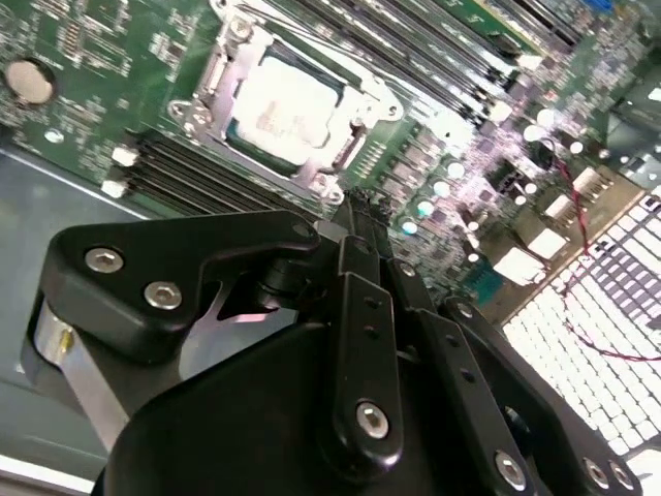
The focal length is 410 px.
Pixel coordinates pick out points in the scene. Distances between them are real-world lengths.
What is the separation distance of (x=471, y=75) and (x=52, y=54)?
0.660 ft

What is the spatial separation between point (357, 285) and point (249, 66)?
0.458ft

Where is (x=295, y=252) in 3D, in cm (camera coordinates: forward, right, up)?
(10.9, -0.9, -0.2)

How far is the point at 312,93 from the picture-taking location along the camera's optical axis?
0.637 ft

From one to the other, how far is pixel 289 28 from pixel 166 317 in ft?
0.529

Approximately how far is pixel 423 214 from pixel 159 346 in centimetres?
18.3

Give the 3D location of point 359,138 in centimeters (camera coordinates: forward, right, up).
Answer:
(21.1, 1.6, 5.5)

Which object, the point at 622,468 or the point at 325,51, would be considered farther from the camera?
the point at 325,51

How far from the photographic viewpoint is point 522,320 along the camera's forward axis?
22.5 centimetres

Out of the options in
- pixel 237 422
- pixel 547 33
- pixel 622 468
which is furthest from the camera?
pixel 547 33

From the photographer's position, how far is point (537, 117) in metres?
0.201

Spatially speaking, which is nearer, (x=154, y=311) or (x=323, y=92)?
(x=154, y=311)

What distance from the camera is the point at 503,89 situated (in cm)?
18.9

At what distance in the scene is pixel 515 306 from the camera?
0.231 metres

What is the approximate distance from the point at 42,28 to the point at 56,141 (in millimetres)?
54

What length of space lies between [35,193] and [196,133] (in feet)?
0.305

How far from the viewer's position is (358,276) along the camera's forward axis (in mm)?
100

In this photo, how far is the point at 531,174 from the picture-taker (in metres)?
0.223

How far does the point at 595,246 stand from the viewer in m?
0.203

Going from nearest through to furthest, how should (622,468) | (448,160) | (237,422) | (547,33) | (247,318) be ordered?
1. (237,422)
2. (622,468)
3. (247,318)
4. (547,33)
5. (448,160)

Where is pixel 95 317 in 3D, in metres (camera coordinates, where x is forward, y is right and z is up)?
(0.067, -0.039, -0.012)

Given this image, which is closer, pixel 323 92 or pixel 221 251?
pixel 221 251

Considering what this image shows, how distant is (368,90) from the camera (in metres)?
0.200
